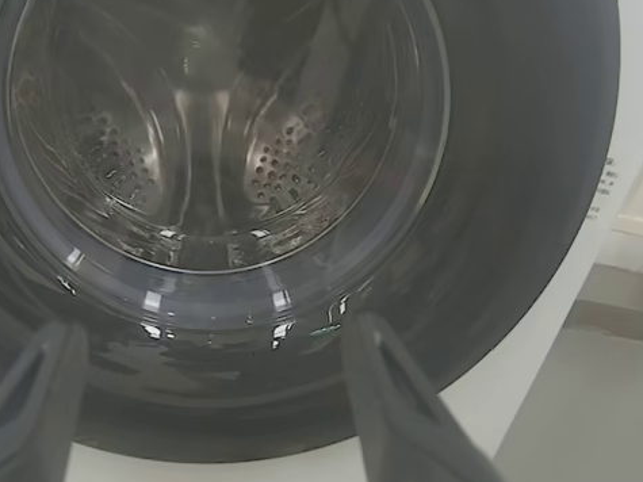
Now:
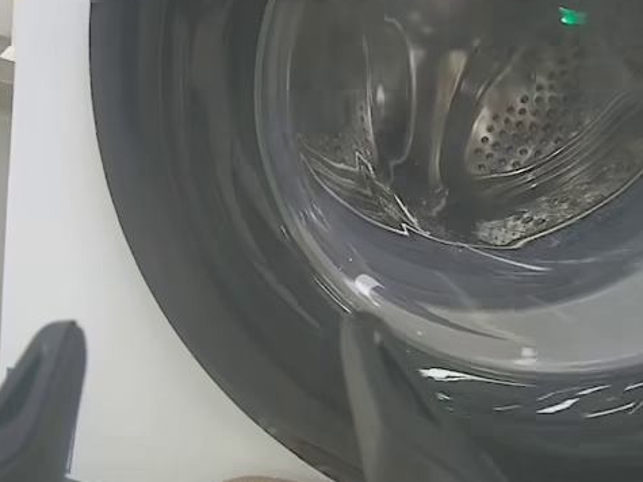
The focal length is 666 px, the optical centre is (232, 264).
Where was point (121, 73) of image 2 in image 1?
out of view
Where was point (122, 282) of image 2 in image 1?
out of view
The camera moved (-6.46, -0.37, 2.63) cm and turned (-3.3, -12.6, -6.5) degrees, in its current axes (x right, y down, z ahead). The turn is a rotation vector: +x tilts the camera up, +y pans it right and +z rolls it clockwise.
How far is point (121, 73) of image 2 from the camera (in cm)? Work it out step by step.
Same point in image 1: out of view, so can't triangulate
Depth by eye ~ 39.0 cm
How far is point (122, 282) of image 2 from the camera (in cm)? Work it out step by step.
Same point in image 1: out of view, so can't triangulate
Depth by eye ~ 49.6 cm
